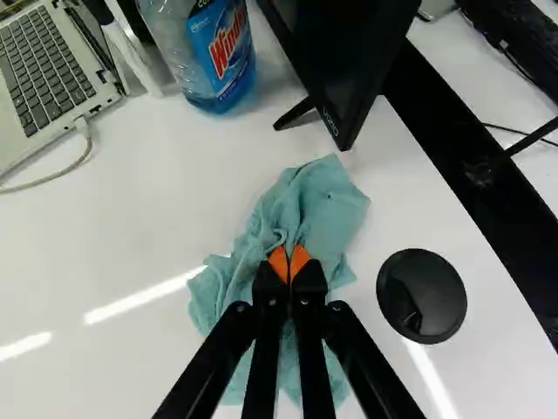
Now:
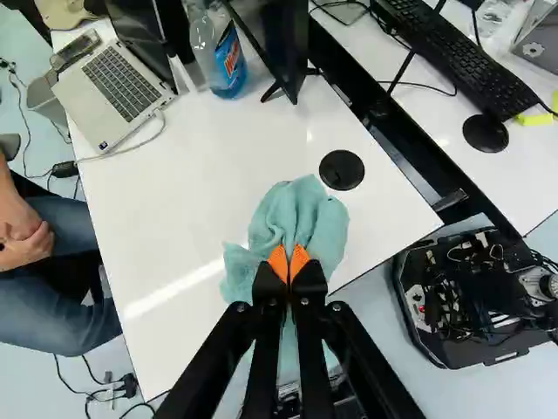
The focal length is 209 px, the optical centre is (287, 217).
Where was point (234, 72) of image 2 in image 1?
[231, 70]
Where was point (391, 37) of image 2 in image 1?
[501, 53]
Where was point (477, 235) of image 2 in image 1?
hidden
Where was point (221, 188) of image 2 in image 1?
[176, 301]
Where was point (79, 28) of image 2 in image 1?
out of view
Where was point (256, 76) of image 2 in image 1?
[271, 81]
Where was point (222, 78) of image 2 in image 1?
[204, 76]
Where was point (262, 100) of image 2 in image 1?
[278, 126]
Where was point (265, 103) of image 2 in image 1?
[282, 131]
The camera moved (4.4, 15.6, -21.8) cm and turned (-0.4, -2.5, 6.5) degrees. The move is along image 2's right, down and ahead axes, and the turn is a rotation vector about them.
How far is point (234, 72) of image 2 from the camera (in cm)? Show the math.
In image 1: (231, 70)
Lens distortion: small
Without the rotation = (231, 70) rotated by (0.4, 2.5, -6.5) degrees = (224, 76)
Disparity in x = 224 - 234 = -10 px
Pixels from centre = 224 - 287 = -63 px
Depth = (focal length * move right - pixels from centre * move ahead) / disparity = (209 * 4.4 - (-63) * (-21.8)) / (-10) = (919.6 - 1373.4) / (-10) = -453.8 / (-10) = 45.4 cm
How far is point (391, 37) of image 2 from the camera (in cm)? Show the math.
In image 1: (501, 53)
Lens distortion: too large to triangulate
Depth ≈ 49.8 cm
